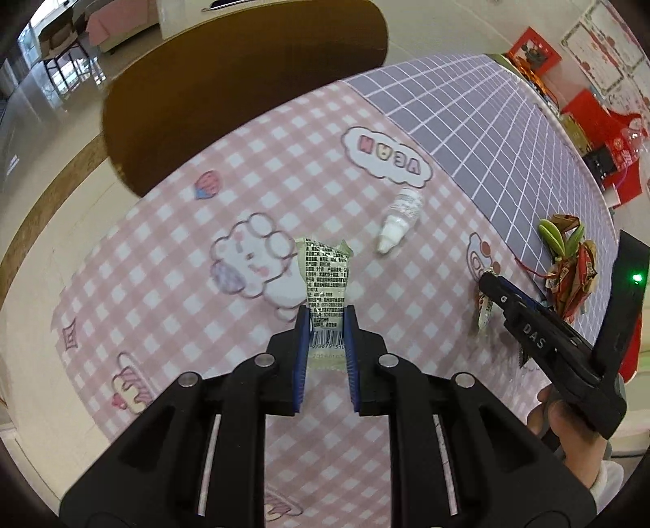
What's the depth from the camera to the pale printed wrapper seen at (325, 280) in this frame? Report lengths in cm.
11.7
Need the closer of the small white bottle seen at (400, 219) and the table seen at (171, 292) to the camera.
table
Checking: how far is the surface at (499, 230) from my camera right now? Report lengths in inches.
9.5
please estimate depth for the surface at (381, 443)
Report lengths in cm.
15.6
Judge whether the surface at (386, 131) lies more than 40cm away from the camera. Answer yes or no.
No.
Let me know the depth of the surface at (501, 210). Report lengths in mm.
254
